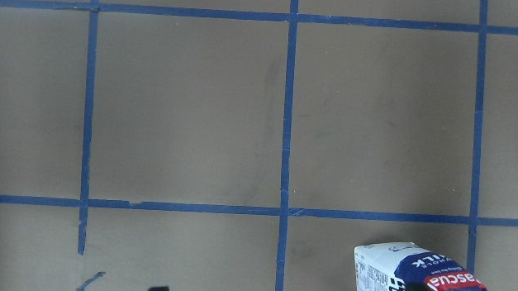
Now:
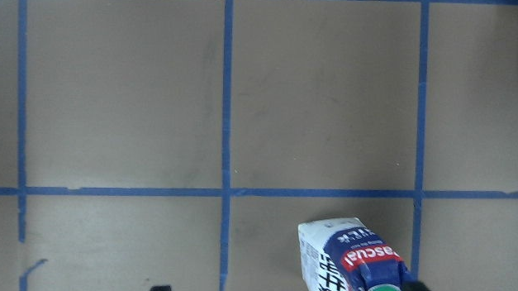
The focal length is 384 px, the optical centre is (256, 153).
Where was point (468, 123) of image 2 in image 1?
out of view
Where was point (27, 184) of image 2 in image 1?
[89, 197]
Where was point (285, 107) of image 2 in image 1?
[345, 130]
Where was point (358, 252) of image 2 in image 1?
[441, 278]
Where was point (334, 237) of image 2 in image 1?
[406, 262]
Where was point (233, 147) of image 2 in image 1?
[292, 167]
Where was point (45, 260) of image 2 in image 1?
[103, 273]
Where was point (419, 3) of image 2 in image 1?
[477, 34]
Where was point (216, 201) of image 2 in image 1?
[274, 220]
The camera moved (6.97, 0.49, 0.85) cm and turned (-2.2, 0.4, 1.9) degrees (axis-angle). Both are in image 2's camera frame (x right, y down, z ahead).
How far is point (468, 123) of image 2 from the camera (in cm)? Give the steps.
Match in image 1: out of view, so can't triangulate
Depth by eye ≈ 47.1 cm
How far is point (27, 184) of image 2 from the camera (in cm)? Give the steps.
Match in image 1: (89, 197)
Lens distortion: small
Corrected for the turn = (89, 197) rotated by (2.2, -0.4, -1.9) degrees = (88, 188)
Parallax in x = 88 − 27 = 61 px
Pixels from centre = 88 − 256 = -168 px
Depth = (focal length × move right − pixels from centre × move ahead) ÷ parallax = (384 × 6.97 − (-168) × 0.85) ÷ 61 = (2676.48 − (-142.8)) ÷ 61 = 2819.28 ÷ 61 = 46.2 cm
